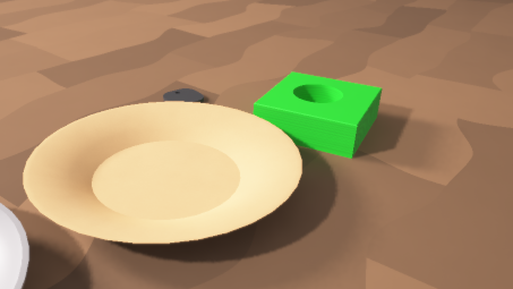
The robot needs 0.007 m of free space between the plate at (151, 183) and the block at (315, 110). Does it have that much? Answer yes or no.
no

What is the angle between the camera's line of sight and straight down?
62°

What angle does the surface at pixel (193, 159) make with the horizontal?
0°

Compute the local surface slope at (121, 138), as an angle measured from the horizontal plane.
29°

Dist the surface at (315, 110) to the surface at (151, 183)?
0.109 m

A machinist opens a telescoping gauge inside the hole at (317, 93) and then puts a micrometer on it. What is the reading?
0.032 m

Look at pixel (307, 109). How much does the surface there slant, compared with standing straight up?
88°

